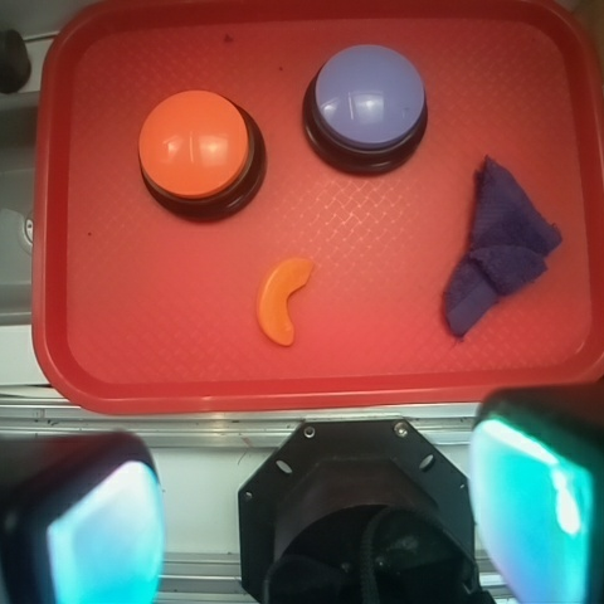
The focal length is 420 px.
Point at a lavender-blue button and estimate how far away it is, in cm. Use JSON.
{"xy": [366, 102], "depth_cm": 25.8}
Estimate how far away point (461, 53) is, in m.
0.296
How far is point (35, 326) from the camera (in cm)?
26.7
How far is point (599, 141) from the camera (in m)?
0.284
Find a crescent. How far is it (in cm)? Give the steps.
Location: (283, 298)
Endpoints: (270, 338), (292, 258)
Size in the image = √((292 − 270)² + (338 − 258)²) = 83 px
Actual size ≈ 5.6 cm
Distance from the camera = focal length × actual size ÷ size in the image = 420 × 5.6 ÷ 83 = 28.3 cm
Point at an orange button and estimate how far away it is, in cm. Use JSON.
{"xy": [195, 147], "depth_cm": 25.0}
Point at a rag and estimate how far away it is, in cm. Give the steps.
Location: (500, 246)
Endpoints: (468, 246), (547, 267)
Size in the image = √((547 − 468)² + (267 − 246)²) = 82 px
Actual size ≈ 5.6 cm
Distance from the camera = focal length × actual size ÷ size in the image = 420 × 5.6 ÷ 82 = 28.7 cm
